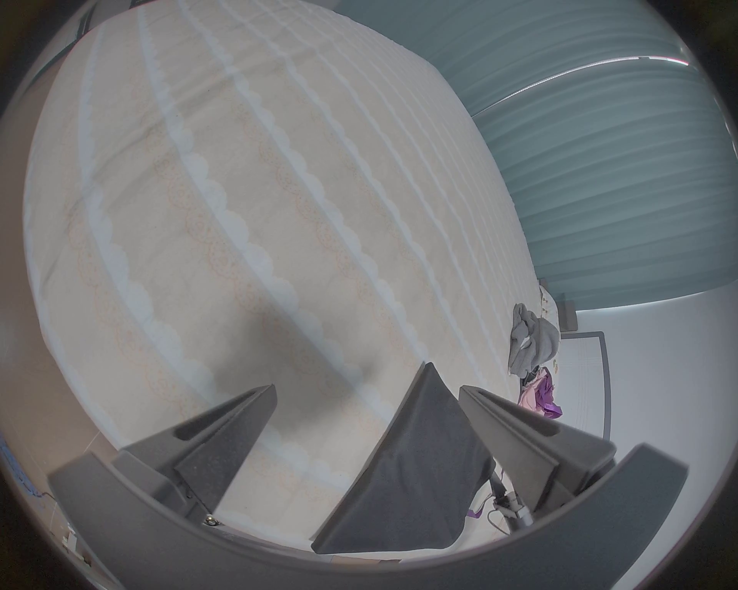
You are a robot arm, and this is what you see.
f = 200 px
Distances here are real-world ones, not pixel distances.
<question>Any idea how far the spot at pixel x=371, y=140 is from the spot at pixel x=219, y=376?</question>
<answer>285mm</answer>
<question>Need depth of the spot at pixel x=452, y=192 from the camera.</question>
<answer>330mm</answer>
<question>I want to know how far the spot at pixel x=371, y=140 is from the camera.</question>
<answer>211mm</answer>
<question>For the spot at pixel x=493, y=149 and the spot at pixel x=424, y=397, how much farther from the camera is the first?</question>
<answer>815mm</answer>
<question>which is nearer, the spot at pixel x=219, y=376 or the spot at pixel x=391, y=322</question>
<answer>The spot at pixel x=219, y=376</answer>
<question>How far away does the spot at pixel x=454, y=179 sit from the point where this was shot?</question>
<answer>349mm</answer>
